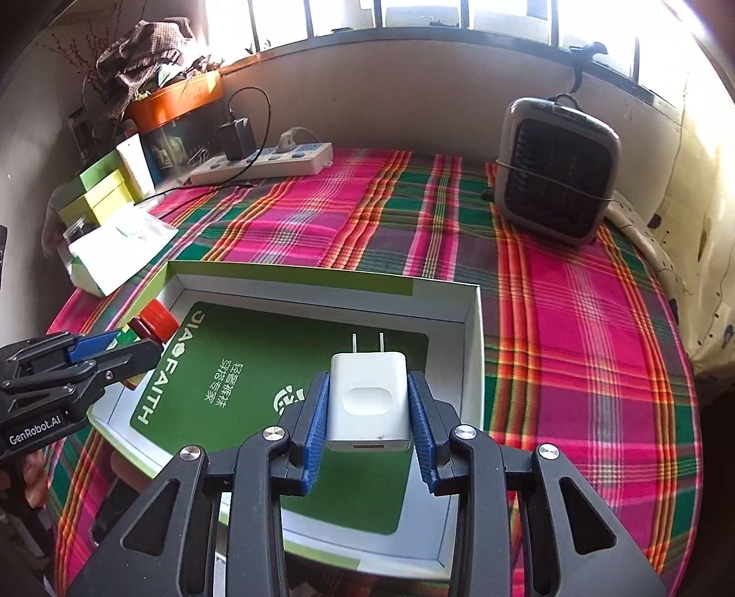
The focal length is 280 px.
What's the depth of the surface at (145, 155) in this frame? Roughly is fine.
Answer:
42 centimeters
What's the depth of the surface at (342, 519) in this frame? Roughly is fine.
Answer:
11 centimeters
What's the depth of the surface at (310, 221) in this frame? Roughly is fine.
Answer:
27 centimeters
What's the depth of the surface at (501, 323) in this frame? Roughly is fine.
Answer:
18 centimeters
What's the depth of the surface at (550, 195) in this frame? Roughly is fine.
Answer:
20 centimeters
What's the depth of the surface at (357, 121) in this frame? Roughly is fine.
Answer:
43 centimeters
